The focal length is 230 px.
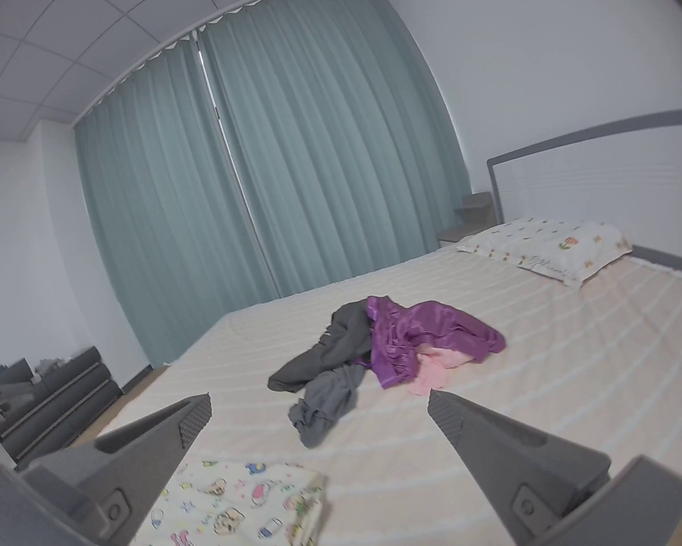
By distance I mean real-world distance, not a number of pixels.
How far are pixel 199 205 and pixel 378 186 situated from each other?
135.3cm

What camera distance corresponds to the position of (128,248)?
5.232ft

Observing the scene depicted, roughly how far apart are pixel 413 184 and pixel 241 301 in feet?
5.203

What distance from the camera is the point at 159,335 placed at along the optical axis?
1.816 metres

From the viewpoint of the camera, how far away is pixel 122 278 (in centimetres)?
164.5

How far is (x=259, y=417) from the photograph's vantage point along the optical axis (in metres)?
0.456

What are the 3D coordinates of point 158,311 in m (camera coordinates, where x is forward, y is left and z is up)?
(1.759, 1.709, -0.353)

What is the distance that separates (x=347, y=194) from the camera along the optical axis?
1.595 m

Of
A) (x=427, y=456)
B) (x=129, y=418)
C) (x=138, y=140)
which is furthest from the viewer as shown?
(x=138, y=140)

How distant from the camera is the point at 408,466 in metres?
0.276

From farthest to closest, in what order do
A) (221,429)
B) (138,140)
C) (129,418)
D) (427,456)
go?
(138,140)
(129,418)
(221,429)
(427,456)

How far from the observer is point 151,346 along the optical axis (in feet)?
6.005

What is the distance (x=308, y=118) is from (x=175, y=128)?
3.561 ft

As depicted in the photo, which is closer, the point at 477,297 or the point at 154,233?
the point at 477,297

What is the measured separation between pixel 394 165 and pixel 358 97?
22.04 inches

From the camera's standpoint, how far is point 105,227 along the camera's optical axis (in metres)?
1.517

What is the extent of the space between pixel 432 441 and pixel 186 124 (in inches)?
88.96

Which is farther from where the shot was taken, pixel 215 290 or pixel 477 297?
pixel 215 290

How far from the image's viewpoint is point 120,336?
1.604m

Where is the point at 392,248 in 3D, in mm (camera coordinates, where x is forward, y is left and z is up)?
(1697, -382, 177)

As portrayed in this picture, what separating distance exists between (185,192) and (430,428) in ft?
6.635

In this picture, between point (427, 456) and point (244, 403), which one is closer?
point (427, 456)

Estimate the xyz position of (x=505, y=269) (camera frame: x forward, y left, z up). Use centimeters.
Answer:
(79.2, -62.7, 1.8)
